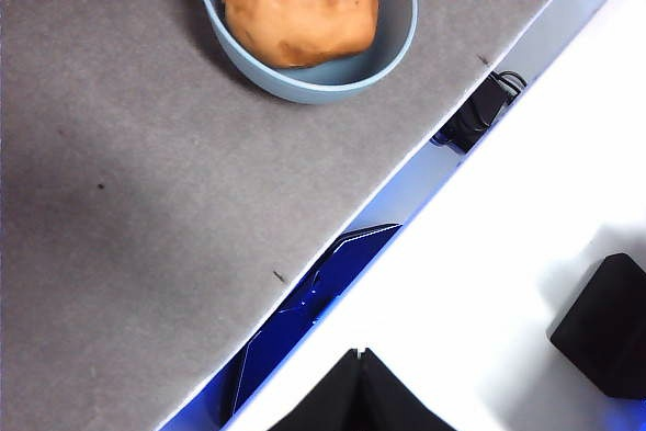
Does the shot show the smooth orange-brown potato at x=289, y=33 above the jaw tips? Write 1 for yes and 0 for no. 1
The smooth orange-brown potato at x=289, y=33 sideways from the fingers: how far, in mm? 39 to the left
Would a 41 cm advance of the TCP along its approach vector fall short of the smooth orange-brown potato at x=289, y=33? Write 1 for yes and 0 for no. 0
